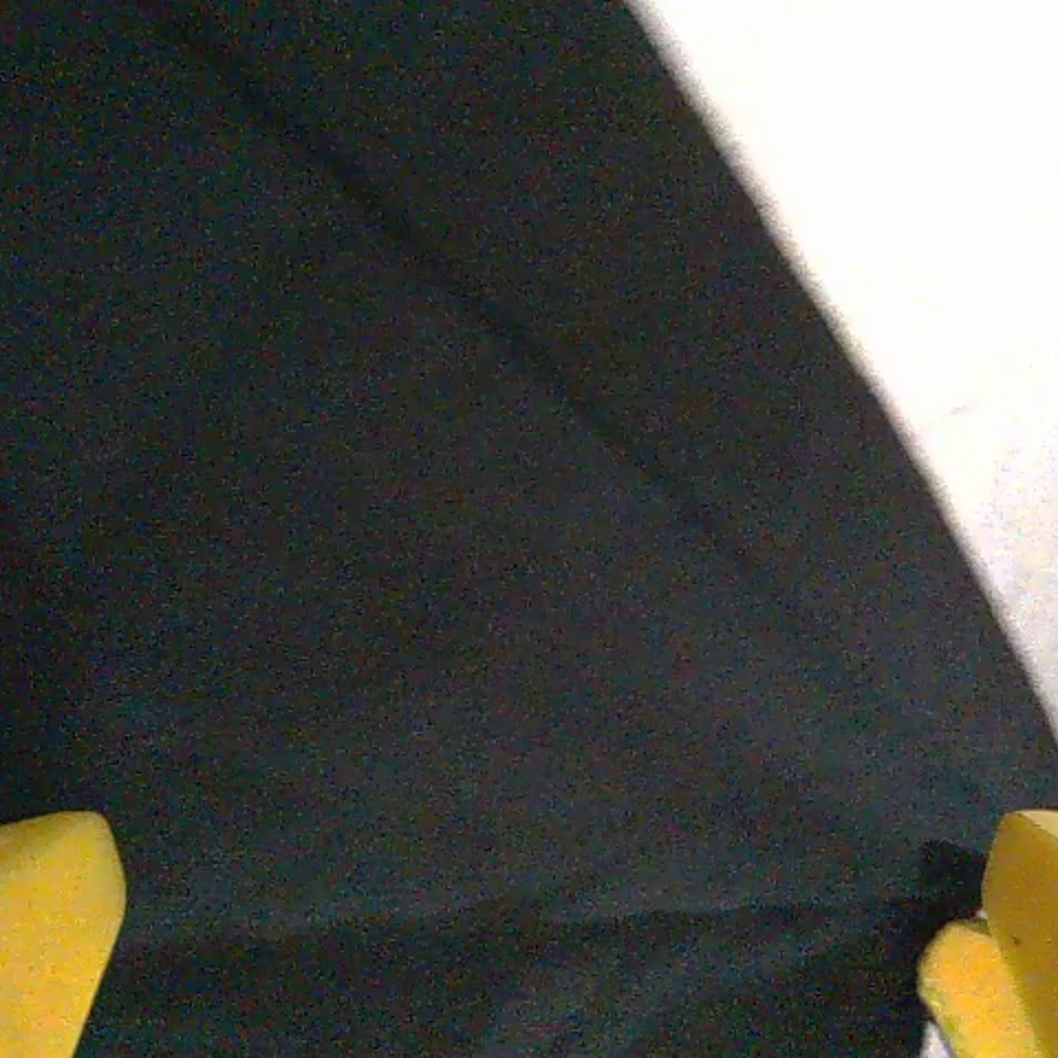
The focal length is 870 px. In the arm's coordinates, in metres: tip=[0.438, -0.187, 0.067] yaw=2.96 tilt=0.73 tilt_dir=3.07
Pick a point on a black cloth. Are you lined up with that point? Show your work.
Black cloth: at (393, 508)
Spot straight below the gripper: (342, 693)
Error right in the image ≈ 0.010 m
Error up in the image ≈ 0.026 m
Image right, in the arm's axes = (cos(yaw), sin(yaw)) = (cos(2.96), sin(2.96)) = (-0.984, 0.181)
Image up, in the arm's axes = (-sin(yaw), cos(yaw)) = (-0.181, -0.984)
Move = error right × image right + error up × image up = 0.010 × (-0.984, 0.181) + 0.026 × (-0.181, -0.984) = (-0.015, -0.024) m
Goal = tip + move = (0.438, -0.187) + (-0.015, -0.024) = (0.423, -0.211) m
Length of the move = √((-0.015)² + (-0.024)²) = 0.028 m
Lined up (within 0.02 m)? 0.028 ≥ 0.02, so no
